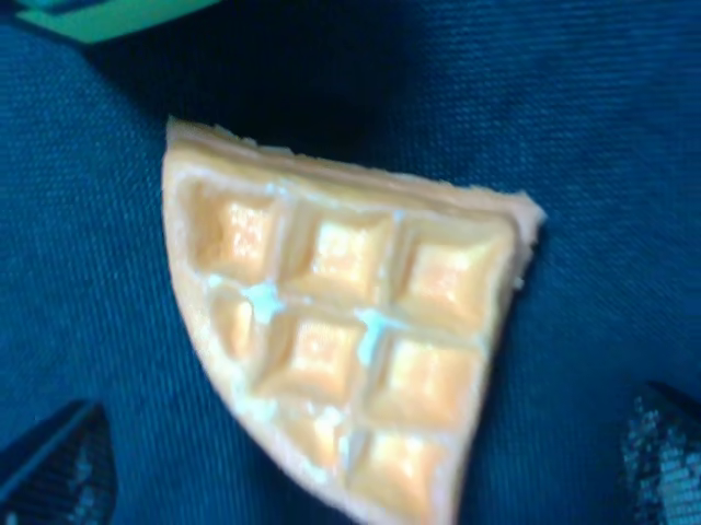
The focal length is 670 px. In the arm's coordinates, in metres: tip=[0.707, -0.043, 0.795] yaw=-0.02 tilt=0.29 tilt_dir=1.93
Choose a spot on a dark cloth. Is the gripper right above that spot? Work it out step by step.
Dark cloth: at (613, 143)
Going straight down, the gripper lands at: (372, 389)
Error right in the image ≈ 0.056 m
Error up in the image ≈ 0.053 m
Image right, in the arm's axes = (cos(yaw), sin(yaw)) = (cos(-0.02), sin(-0.02)) = (1.000, -0.020)
Image up, in the arm's axes = (-sin(yaw), cos(yaw)) = (0.020, 1.000)
Move = error right × image right + error up × image up = 0.056 × (1.000, -0.020) + 0.053 × (0.020, 1.000) = (0.057, 0.052) m
New position = tip + move = (0.707, -0.043) + (0.057, 0.052) = (0.764, 0.009) m
Distance to move = √(0.057² + 0.052²) = 0.077 m
Lined up (within 0.02 m)? 0.077 ≥ 0.02, so no
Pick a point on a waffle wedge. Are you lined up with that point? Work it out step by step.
Waffle wedge: at (345, 362)
Going straight down, the gripper lands at: (372, 389)
Error right in the image ≈ -0.006 m
Error up in the image ≈ 0.005 m
Image right, in the arm's axes = (cos(yaw), sin(yaw)) = (cos(-0.02), sin(-0.02)) = (1.000, -0.020)
Image up, in the arm's axes = (-sin(yaw), cos(yaw)) = (0.020, 1.000)
Move = error right × image right + error up × image up = -0.006 × (1.000, -0.020) + 0.005 × (0.020, 1.000) = (-0.006, 0.005) m
New position = tip + move = (0.707, -0.043) + (-0.006, 0.005) = (0.701, -0.038) m
Distance to move = √((-0.006)² + 0.005²) = 0.008 m
Lined up (within 0.02 m)? 0.008 < 0.02, so yes
